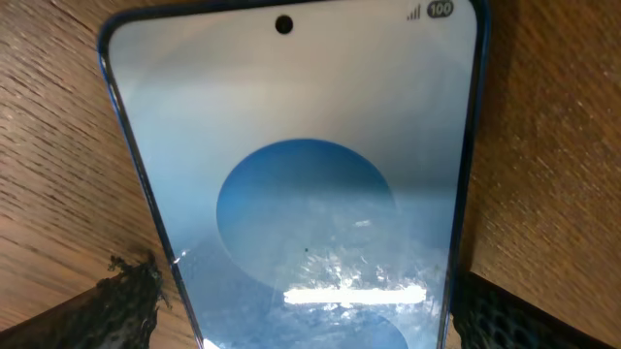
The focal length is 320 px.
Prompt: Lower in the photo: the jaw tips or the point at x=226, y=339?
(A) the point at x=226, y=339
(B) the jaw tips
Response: (A) the point at x=226, y=339

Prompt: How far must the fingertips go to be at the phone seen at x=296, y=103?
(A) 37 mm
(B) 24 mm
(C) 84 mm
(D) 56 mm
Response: (D) 56 mm

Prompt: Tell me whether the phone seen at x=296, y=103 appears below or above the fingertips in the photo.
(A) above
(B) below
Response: (A) above

